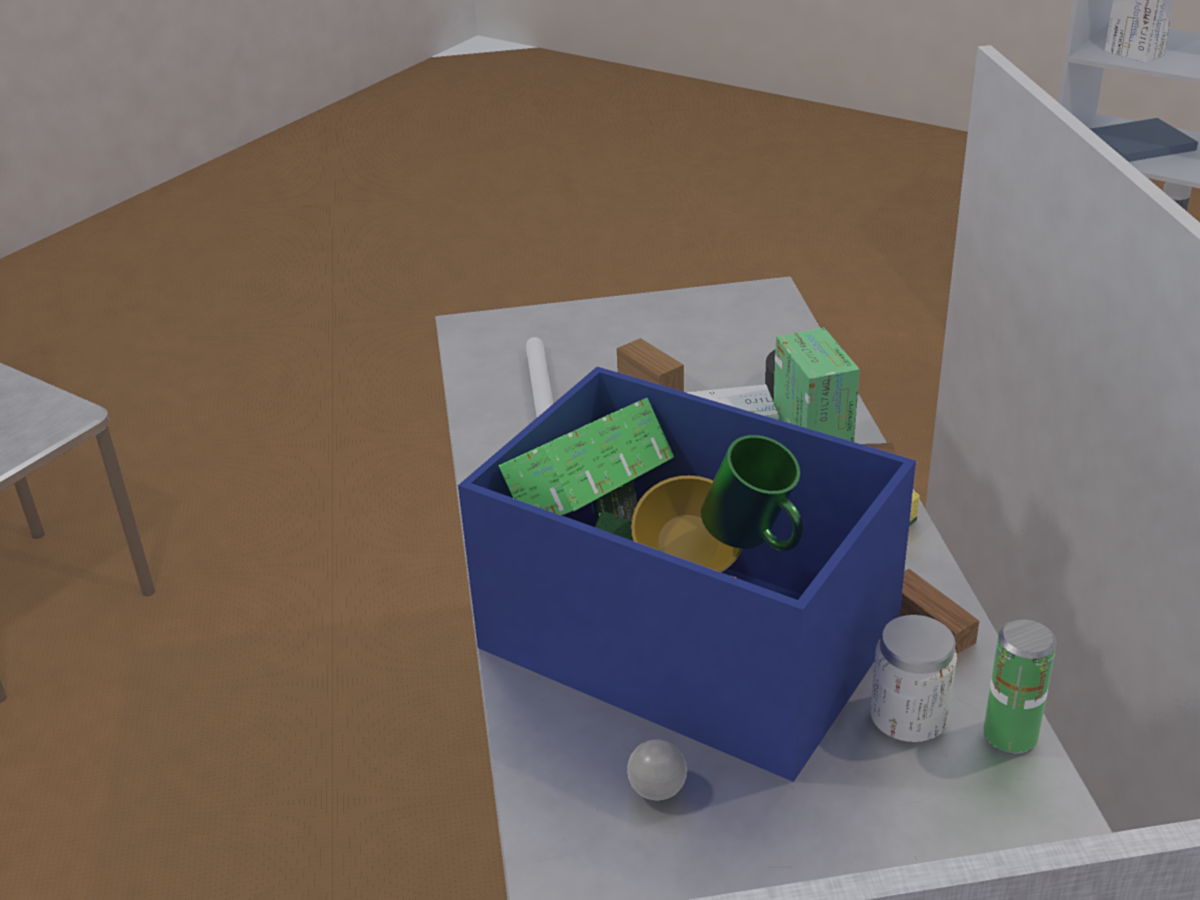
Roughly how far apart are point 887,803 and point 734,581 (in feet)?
0.890

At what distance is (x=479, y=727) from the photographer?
268.3cm

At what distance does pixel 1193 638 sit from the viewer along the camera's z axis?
5.409 ft

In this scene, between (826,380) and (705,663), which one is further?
(826,380)

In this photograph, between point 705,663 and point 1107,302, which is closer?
point 705,663

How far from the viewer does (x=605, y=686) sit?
1449mm

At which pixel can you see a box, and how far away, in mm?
[589,460], 1443 mm

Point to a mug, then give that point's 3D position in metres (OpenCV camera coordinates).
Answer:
(747, 505), at (0.143, 0.054, 1.368)

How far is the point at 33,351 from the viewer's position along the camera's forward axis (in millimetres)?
3939

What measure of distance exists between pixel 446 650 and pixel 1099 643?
1.385 metres

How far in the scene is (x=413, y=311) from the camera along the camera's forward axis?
4.039 m

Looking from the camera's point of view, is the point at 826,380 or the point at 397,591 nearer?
the point at 826,380

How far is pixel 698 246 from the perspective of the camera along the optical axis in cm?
430.2

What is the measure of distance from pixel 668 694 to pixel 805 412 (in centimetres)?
44.4

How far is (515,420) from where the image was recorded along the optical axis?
1.906 meters

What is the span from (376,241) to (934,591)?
3.183 m

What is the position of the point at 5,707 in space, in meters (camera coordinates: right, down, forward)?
(-1.171, 0.507, 2.780)

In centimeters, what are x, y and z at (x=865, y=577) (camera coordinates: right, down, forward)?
(25.9, 12.4, 137.7)

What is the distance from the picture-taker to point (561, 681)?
148.6 cm
